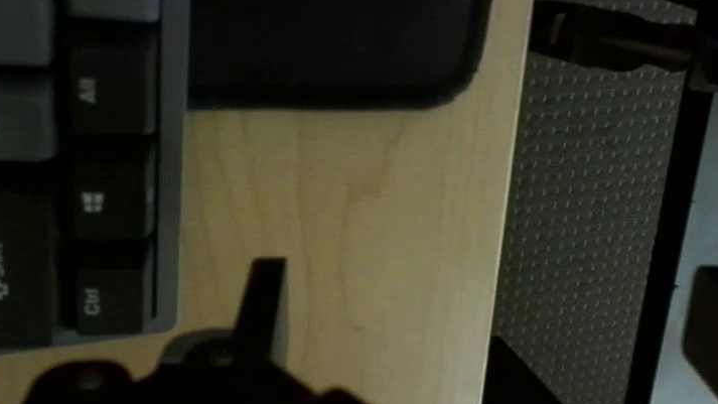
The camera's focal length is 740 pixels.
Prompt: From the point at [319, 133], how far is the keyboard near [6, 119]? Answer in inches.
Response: 3.1 inches.

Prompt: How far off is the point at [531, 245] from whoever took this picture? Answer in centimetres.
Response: 121.2 centimetres.

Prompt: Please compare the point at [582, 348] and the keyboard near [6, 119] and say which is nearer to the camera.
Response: The keyboard near [6, 119].

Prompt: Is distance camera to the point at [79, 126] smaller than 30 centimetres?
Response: Yes.

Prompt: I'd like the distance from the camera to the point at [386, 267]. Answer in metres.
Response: 0.219 metres.

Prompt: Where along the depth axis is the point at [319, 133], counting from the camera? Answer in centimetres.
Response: 19.5 centimetres.

